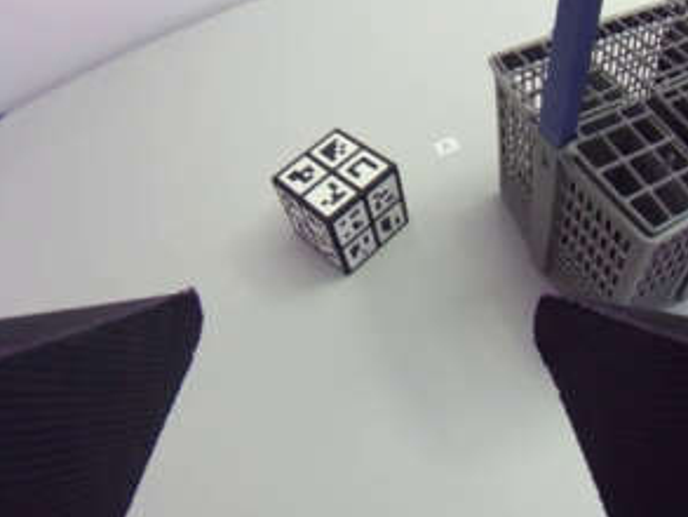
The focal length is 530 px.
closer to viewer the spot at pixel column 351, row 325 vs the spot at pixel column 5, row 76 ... spot at pixel column 351, row 325
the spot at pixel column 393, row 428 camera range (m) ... 0.298
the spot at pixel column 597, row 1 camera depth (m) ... 0.168
